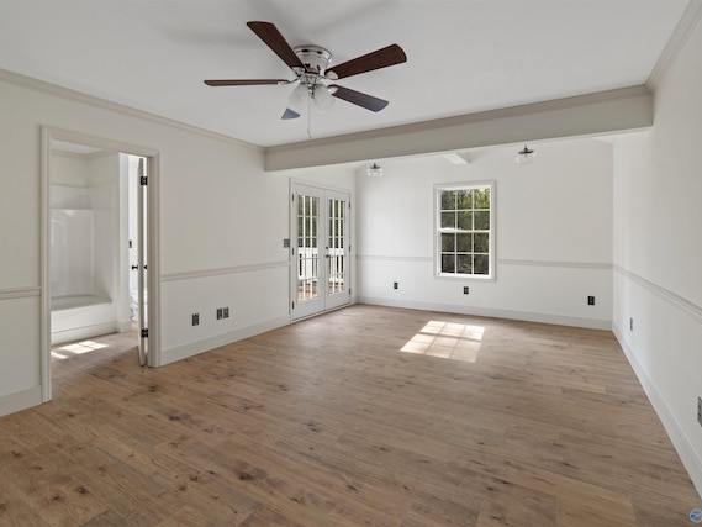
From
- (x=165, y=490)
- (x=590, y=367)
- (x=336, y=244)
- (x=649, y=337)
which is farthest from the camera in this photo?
(x=336, y=244)

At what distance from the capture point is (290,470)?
2.15m

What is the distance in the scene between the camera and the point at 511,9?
6.64 feet

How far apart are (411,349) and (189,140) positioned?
3389 mm

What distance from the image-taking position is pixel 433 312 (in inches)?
256

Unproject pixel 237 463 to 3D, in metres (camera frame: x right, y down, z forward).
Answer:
(-0.66, 1.16, 2.22)

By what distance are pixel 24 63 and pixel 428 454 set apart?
3712mm

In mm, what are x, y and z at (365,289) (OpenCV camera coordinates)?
(280, 497, 7357)

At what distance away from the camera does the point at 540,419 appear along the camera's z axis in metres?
2.76

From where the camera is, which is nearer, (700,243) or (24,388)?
(700,243)

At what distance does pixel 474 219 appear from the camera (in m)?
6.33

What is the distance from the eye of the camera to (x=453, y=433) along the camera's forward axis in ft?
8.39

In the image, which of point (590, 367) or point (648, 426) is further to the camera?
point (590, 367)

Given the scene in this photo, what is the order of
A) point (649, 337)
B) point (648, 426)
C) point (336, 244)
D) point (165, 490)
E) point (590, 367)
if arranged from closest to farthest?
point (165, 490)
point (648, 426)
point (649, 337)
point (590, 367)
point (336, 244)

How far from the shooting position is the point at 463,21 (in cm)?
213

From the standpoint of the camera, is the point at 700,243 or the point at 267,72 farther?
the point at 267,72

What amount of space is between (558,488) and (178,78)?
359cm

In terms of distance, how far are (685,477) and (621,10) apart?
252 cm

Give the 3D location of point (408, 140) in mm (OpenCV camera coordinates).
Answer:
(606, -1296, 4025)

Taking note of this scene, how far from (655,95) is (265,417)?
380 centimetres

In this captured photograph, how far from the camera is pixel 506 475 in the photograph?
211 centimetres

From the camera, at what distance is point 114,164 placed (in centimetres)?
527

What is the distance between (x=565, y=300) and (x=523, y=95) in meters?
3.45
